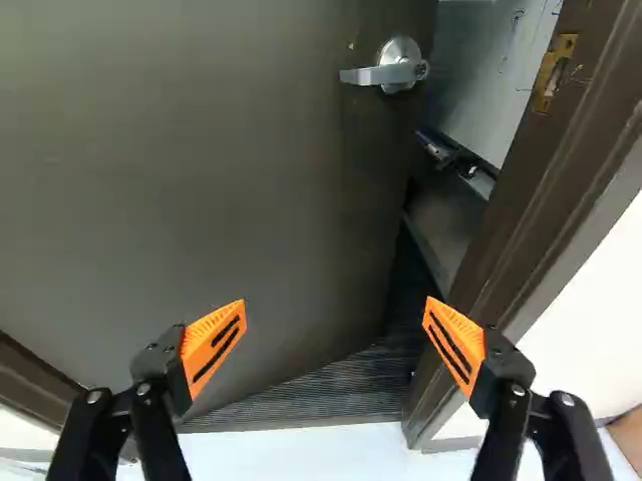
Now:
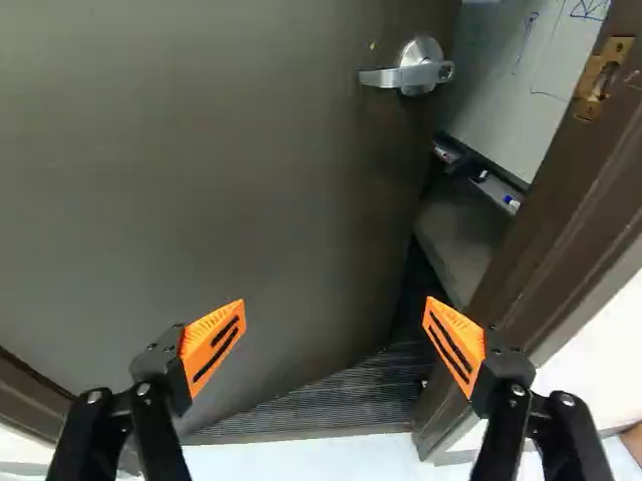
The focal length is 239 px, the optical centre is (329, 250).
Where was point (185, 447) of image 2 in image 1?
[180, 437]
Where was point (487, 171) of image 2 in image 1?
[475, 167]
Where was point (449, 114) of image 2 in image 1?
[441, 112]
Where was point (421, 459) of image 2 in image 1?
[409, 447]
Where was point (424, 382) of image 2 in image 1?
[413, 373]
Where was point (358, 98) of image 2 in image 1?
[339, 97]
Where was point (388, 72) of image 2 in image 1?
[366, 71]
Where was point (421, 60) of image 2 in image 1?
[400, 59]
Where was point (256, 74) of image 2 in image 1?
[240, 73]
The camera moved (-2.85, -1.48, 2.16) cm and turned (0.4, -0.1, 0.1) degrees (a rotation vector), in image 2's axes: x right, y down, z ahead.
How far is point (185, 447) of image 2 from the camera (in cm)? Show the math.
Match in image 1: (180, 437)
Lens distortion: small
Corrected for the turn = (180, 437) rotated by (-0.4, 0.1, -0.1) degrees = (180, 440)
Disparity in y = 440 - 447 = -7 px, too small to triangulate
Depth by eye: about 81.8 cm
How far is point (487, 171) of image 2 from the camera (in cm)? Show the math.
Match in image 1: (475, 167)
Lens distortion: small
Corrected for the turn = (475, 167) rotated by (-0.4, 0.1, -0.1) degrees = (475, 169)
Disparity in x = 475 - 487 = -12 px
Pixels from centre = 475 - 329 = 146 px
Depth = (focal length * move right - pixels from centre * move ahead) / disparity = (239 * (-2.85) - 146 * 2.16) / (-12) = (-681.15 - 315.36) / (-12) = -996.51 / (-12) = 83.0 cm
